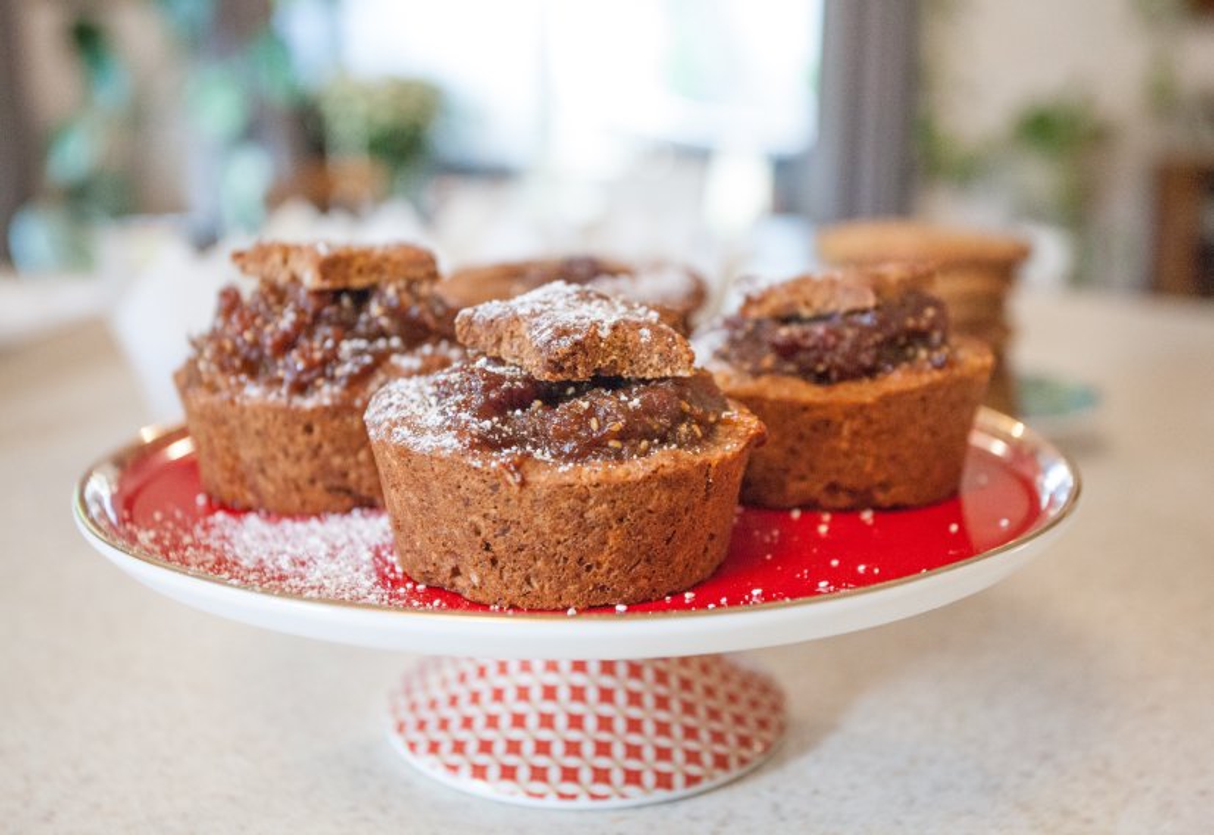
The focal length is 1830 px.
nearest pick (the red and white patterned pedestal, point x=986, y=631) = red and white patterned pedestal
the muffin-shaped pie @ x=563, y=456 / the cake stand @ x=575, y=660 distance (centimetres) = 5
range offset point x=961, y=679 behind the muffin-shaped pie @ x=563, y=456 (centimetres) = 7
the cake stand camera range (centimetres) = 37
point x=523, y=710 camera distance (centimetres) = 39
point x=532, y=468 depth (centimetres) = 35
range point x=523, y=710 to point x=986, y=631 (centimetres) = 12
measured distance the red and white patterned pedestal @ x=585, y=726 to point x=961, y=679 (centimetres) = 9
